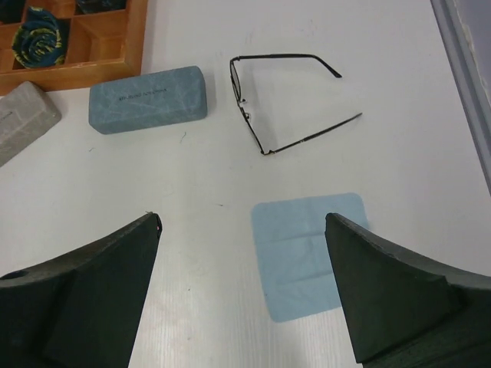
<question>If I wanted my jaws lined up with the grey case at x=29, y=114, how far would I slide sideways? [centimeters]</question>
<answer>left by 30.0 centimeters</answer>
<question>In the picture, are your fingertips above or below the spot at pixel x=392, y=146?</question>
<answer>below</answer>
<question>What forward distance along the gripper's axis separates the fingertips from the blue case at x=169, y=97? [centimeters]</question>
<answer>around 25.6 centimeters</answer>
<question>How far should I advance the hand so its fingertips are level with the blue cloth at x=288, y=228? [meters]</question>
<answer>around 0.107 meters</answer>
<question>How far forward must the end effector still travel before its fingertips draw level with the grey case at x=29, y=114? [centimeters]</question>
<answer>around 25.8 centimeters</answer>
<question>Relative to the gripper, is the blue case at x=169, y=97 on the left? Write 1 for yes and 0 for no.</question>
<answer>1</answer>
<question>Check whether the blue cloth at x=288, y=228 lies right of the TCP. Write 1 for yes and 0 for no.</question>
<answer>1</answer>
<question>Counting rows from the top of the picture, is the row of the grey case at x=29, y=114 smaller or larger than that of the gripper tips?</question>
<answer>smaller</answer>
